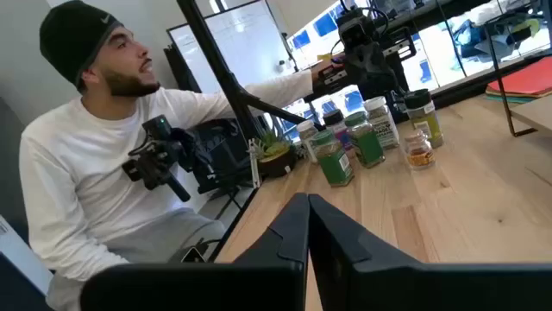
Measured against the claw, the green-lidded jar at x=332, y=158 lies right.
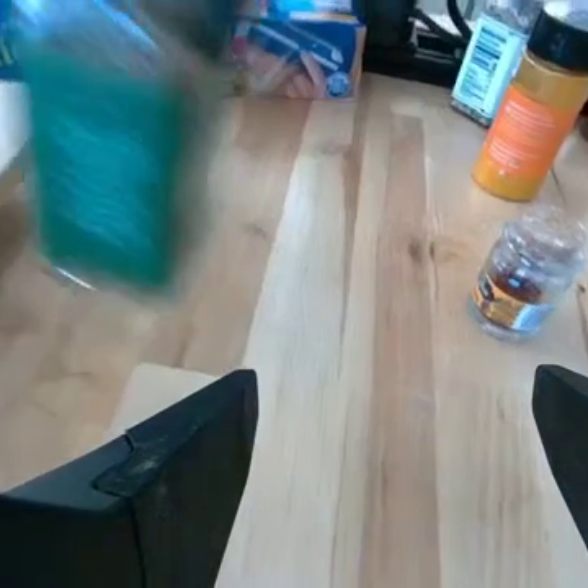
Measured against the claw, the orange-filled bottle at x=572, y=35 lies right.
